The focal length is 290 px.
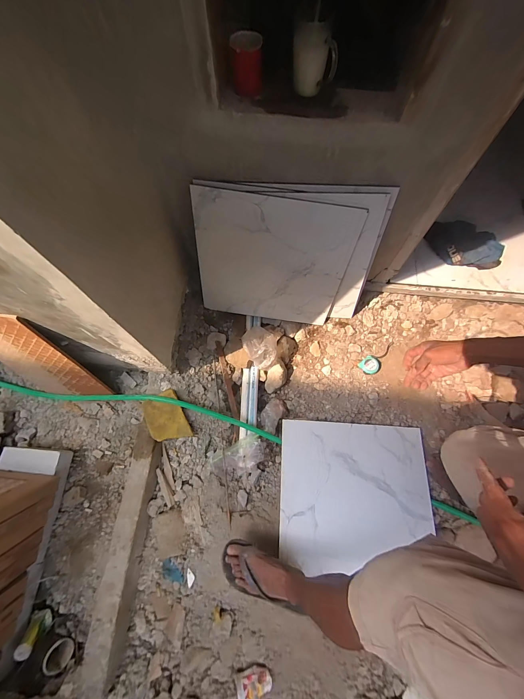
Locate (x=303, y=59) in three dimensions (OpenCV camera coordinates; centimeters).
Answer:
(8.2, -57.3, 56.5)

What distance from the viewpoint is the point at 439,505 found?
3.079 ft

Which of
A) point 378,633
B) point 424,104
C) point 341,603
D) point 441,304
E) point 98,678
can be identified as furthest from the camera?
point 441,304

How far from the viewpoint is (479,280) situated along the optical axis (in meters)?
1.14

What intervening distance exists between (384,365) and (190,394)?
0.73 meters

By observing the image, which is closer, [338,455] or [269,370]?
[338,455]

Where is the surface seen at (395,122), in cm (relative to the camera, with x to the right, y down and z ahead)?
(28.8, -49.0, 61.7)

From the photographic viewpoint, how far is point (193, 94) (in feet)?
1.99

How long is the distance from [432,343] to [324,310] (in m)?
0.55

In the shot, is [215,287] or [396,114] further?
[215,287]

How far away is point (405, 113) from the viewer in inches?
23.56

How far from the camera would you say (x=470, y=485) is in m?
0.61

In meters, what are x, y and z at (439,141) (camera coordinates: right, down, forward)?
(0.398, -0.466, 0.640)

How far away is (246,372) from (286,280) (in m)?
0.38

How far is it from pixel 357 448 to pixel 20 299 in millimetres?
1001

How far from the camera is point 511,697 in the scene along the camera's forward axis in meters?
0.29

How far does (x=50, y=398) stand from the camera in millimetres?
1066

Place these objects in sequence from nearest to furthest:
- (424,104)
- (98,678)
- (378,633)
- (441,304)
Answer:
(378,633) → (424,104) → (98,678) → (441,304)

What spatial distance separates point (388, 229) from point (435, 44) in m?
0.40

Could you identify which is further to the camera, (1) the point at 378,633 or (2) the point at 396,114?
(2) the point at 396,114

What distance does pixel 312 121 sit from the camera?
0.63m

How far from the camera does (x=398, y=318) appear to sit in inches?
45.68

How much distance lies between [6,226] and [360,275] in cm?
89.3
